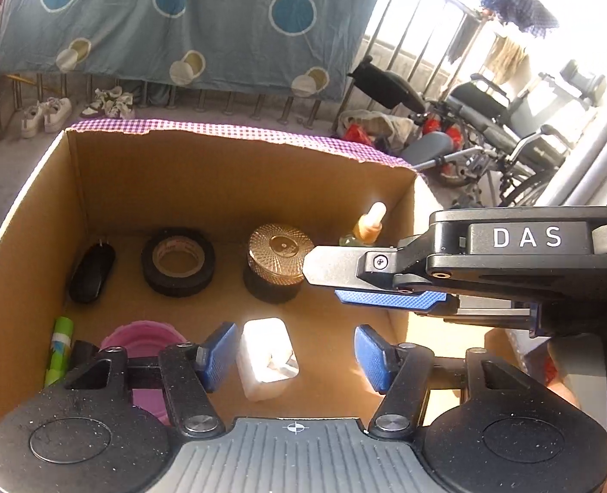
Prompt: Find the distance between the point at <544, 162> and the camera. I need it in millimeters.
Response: ~953 millimeters.

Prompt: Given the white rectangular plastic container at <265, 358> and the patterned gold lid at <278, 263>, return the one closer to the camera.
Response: The white rectangular plastic container.

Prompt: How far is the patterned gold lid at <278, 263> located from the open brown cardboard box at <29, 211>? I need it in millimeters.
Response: ~177 millimeters.

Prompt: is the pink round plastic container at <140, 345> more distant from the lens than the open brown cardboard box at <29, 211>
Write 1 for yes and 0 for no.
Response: 1

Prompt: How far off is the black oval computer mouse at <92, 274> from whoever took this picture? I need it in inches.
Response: ~8.3 inches.

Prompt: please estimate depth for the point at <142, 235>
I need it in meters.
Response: ~0.262 meters.

